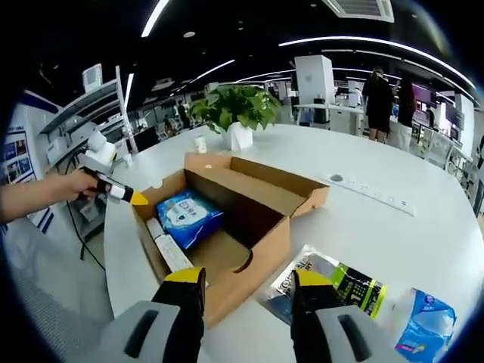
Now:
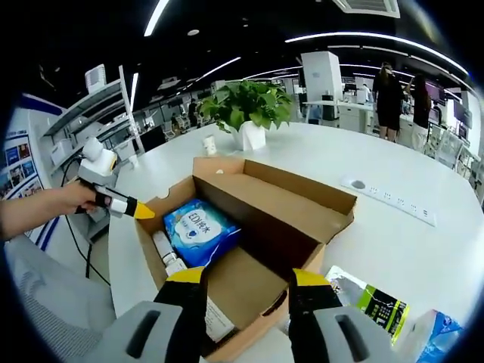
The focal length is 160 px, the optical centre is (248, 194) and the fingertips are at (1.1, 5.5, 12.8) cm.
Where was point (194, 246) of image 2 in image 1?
[182, 227]
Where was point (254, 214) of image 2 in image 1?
[236, 200]
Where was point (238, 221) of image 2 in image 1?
[222, 207]
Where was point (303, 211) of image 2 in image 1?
[281, 198]
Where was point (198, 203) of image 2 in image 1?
[188, 194]
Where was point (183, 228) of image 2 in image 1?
[174, 214]
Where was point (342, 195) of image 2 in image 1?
[315, 184]
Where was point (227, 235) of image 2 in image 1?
[211, 217]
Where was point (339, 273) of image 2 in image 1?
[312, 251]
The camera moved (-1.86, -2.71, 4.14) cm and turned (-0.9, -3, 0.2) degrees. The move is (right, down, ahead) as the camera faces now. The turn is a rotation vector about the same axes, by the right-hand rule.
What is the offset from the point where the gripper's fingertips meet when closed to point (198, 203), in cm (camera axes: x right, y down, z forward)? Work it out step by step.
In image 1: (188, 194)
Lens distortion: too large to triangulate
Depth ≈ 33.7 cm
Right of the camera ≈ -10.8 cm
Down from the camera ≈ 2.0 cm
From the fingertips = (right, down, depth) - fingertips = (-10.8, 2.0, 33.7) - (1.1, 5.5, 12.8) = (-11.9, -3.5, 20.9) cm
Between the fingers? no
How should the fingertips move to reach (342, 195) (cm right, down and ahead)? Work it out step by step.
In image 1: (315, 184)
Lens distortion: too large to triangulate
Depth ≈ 25.8 cm
Right of the camera ≈ 17.2 cm
Down from the camera ≈ 0.1 cm
From the fingertips = (right, down, depth) - fingertips = (17.2, 0.1, 25.8) - (1.1, 5.5, 12.8) = (16.1, -5.4, 13.0) cm
Between the fingers? no
